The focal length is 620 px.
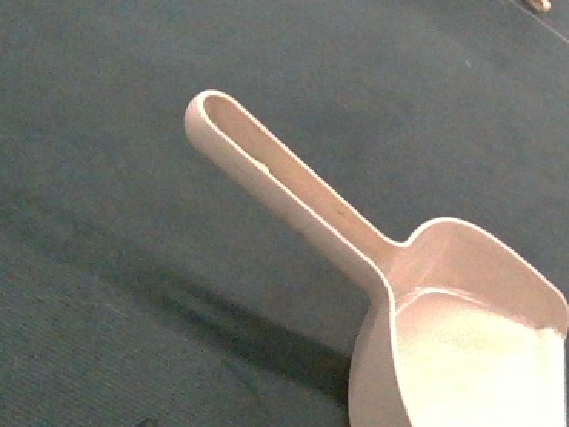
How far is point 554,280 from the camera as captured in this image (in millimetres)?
501

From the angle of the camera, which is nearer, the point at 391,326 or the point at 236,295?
the point at 391,326

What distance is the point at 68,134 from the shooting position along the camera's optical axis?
1.269 ft

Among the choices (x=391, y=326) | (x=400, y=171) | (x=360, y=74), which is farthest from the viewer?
(x=360, y=74)

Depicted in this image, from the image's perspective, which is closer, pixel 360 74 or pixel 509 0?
pixel 360 74

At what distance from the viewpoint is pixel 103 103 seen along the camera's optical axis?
0.42 m

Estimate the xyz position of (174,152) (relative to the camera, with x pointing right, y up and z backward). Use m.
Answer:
(-0.069, 0.038, -0.417)

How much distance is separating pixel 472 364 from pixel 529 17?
1.03 meters

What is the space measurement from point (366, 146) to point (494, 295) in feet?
0.59

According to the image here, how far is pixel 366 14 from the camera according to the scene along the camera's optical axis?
793mm

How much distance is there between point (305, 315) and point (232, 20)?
0.36 m

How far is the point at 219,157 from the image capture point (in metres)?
0.30

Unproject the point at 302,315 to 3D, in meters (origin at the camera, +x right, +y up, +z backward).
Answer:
(0.010, -0.058, -0.349)

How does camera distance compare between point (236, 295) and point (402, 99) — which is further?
point (402, 99)

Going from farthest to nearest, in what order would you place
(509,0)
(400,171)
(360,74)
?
(509,0) → (360,74) → (400,171)

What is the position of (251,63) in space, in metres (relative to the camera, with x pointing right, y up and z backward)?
(-0.026, 0.128, -0.558)

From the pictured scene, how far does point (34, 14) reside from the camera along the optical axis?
18.37 inches

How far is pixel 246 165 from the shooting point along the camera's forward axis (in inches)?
11.53

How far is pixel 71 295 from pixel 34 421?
0.07 m

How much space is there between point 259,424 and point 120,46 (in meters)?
0.31

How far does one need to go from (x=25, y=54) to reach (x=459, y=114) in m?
0.44

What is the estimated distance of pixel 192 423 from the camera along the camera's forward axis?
276 mm

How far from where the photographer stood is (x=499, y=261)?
0.41 m
